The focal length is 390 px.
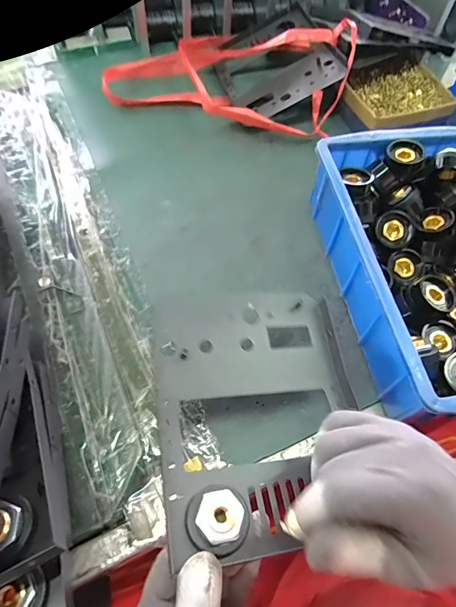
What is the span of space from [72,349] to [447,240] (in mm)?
387

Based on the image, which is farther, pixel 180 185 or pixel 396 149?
pixel 180 185

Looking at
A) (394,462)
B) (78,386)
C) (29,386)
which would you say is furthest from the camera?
(78,386)

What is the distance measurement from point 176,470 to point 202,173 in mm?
359

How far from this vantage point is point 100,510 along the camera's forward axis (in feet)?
0.97

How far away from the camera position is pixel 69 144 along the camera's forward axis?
0.50m

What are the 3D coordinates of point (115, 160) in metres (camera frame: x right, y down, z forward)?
(-0.142, -0.182, 0.492)

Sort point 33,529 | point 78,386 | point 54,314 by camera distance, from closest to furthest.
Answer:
point 33,529
point 78,386
point 54,314

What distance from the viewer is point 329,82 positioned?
0.51 m

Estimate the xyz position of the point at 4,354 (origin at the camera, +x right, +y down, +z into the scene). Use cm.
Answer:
(-14.2, 3.2, 24.7)

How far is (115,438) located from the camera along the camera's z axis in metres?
0.32

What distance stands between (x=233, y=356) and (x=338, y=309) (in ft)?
0.47

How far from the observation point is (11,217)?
43.6 centimetres

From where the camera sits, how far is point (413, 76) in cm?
56.0

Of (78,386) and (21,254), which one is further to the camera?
(21,254)

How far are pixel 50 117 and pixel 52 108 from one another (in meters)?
0.02

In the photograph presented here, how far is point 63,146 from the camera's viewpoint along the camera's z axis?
1.642 feet

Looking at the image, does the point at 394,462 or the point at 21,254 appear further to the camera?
the point at 21,254

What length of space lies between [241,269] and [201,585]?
11.24 inches

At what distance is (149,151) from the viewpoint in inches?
19.81

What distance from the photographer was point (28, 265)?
405 mm

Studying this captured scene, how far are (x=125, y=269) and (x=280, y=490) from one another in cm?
26.4

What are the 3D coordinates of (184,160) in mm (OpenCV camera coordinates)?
(-56, -183, 496)
